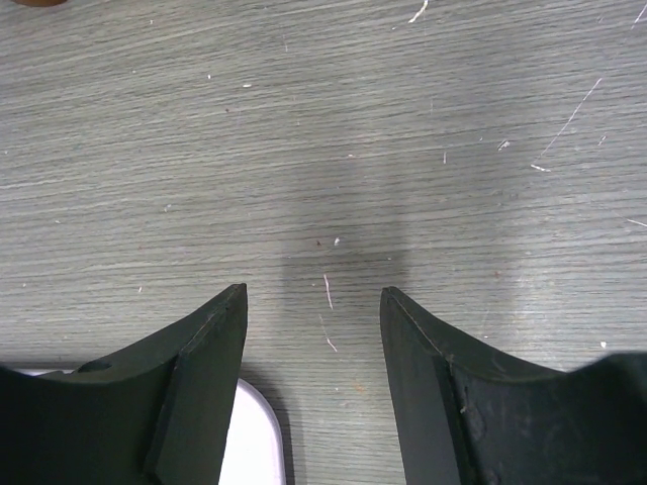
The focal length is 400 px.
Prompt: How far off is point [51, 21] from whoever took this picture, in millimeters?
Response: around 224 millimeters

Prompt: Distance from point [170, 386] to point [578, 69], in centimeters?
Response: around 19.5 centimeters

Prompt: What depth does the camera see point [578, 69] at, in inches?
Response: around 6.6 inches

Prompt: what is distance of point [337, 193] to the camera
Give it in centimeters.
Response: around 19.2 centimeters

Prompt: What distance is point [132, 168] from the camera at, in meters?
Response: around 0.216 meters

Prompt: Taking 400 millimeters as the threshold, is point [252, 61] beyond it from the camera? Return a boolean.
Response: false

